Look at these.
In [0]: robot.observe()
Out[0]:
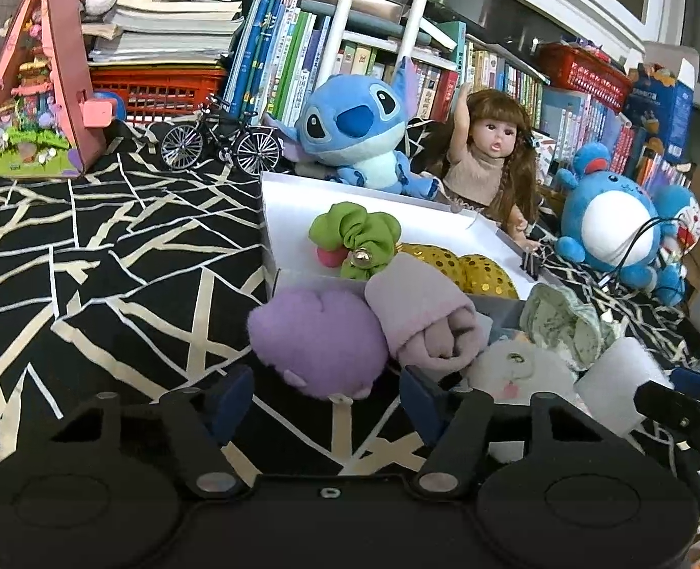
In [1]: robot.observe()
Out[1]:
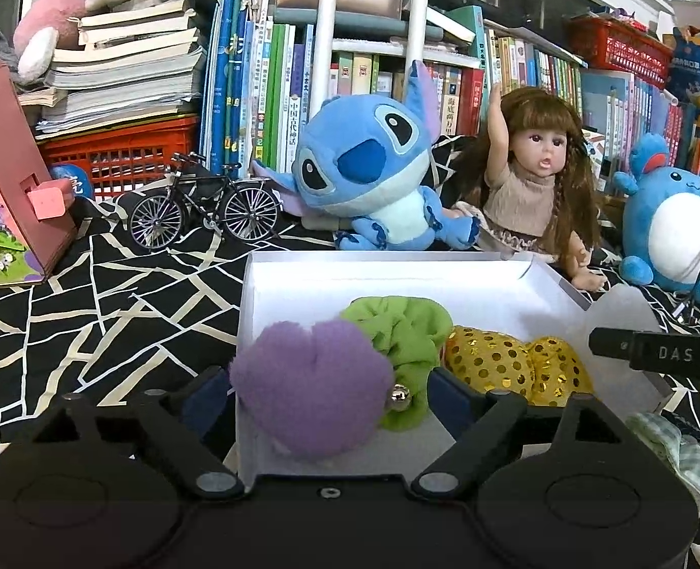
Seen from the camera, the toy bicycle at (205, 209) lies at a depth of 41.1 centimeters.
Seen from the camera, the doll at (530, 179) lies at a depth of 40.8 centimeters.
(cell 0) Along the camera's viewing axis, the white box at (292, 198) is 42.7 centimeters out.
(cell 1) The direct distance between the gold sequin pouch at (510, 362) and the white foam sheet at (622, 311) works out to 10.2 centimeters.
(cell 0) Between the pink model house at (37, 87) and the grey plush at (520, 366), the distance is 55.7 centimeters.
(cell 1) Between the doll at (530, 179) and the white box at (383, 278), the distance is 22.9 centimeters.
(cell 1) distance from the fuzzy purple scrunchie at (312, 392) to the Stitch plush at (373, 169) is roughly 23.9 centimeters
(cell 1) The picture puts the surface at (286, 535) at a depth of 4.6 centimeters.
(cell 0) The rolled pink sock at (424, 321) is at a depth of 19.1 centimeters.
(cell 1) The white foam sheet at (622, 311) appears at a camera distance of 22.7 centimeters.
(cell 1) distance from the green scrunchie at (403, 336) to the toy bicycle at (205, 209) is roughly 30.4 centimeters
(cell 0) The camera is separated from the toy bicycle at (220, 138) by 48.5 centimeters.
